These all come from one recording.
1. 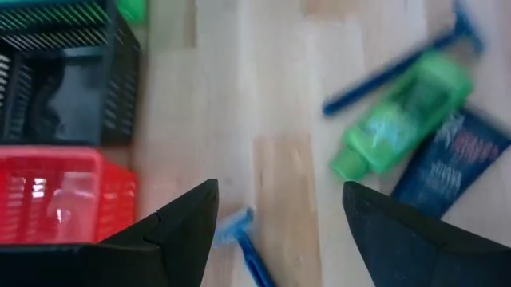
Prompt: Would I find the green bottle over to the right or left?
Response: right

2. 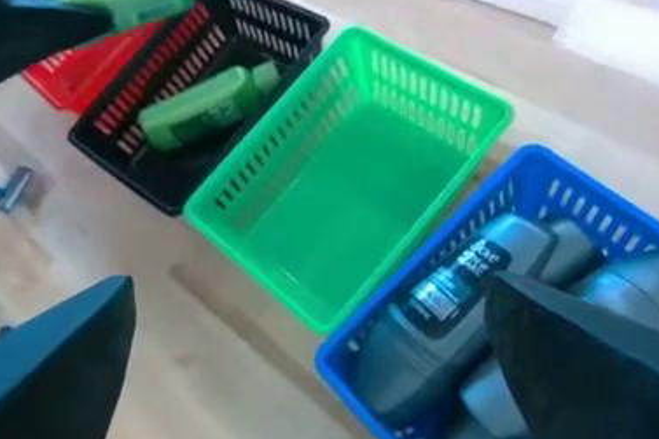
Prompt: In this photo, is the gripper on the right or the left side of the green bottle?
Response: right

